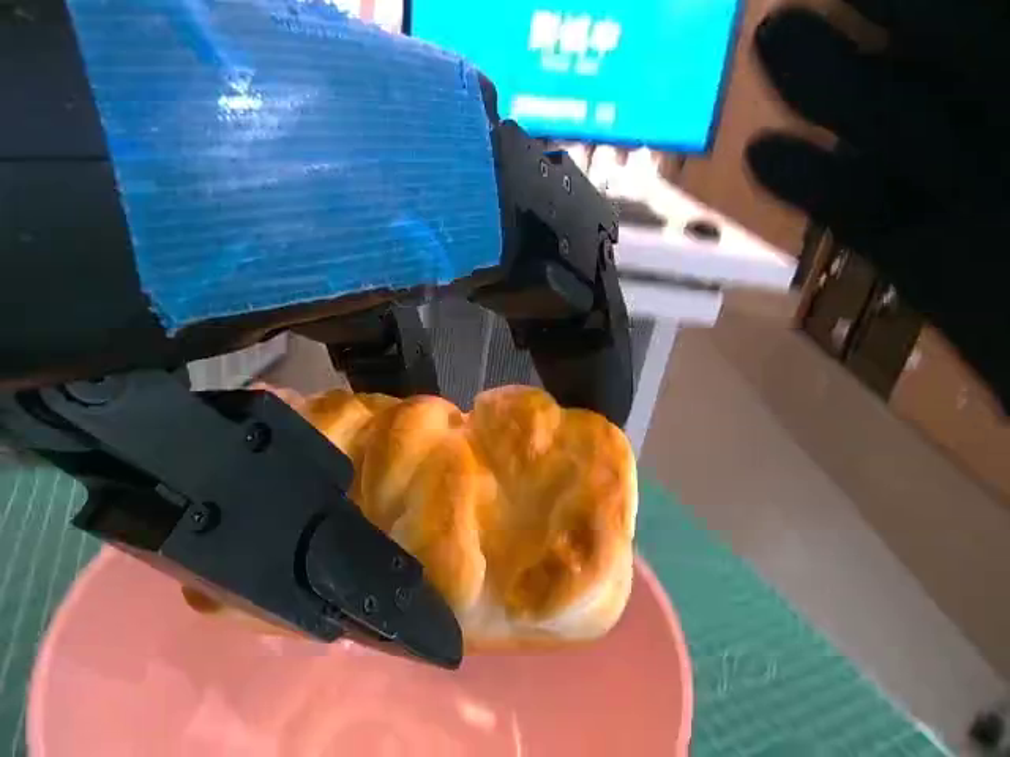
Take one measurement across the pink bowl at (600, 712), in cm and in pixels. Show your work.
Real span ~ 19.7 cm
Edges: (40, 651), (687, 651)
Span in pixels = 687 - 40 = 647 px
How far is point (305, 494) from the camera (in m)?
0.094
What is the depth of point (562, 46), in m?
1.024
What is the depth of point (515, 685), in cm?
25.5
